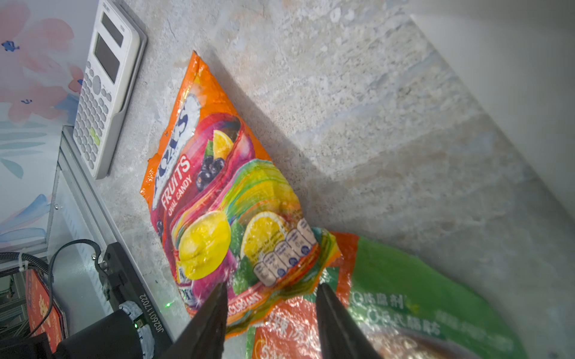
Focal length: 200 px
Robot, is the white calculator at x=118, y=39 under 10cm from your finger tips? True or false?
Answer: false
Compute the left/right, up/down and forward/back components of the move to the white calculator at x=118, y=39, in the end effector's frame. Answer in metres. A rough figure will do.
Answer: Move 0.15m left, 0.11m up and 0.16m forward.
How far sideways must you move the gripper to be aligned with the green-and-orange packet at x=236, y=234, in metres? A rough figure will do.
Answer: Probably 0.02m left.
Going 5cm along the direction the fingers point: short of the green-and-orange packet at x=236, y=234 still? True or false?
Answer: false
